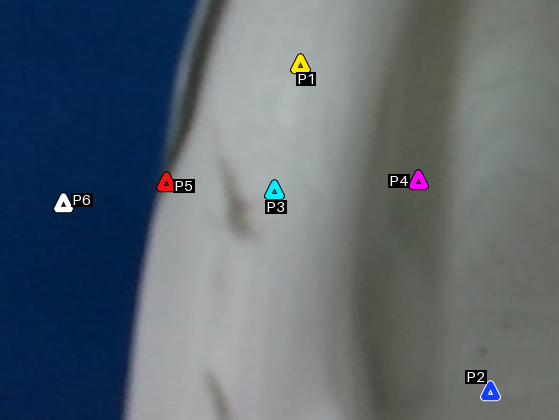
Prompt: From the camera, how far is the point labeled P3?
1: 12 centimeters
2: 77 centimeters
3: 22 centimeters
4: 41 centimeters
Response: 1: 12 centimeters

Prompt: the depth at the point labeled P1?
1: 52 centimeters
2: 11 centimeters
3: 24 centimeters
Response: 2: 11 centimeters

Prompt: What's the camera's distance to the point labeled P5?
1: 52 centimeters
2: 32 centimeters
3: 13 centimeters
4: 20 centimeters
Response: 3: 13 centimeters

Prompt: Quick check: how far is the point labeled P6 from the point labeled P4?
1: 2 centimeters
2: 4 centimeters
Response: 2: 4 centimeters

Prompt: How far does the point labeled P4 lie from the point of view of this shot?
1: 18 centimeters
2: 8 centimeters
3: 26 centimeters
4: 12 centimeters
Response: 4: 12 centimeters

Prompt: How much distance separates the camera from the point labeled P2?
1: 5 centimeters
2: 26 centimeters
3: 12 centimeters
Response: 3: 12 centimeters

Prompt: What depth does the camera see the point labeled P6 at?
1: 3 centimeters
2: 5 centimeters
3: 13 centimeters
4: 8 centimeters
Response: 3: 13 centimeters

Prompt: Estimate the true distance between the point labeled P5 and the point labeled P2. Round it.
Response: 4 centimeters

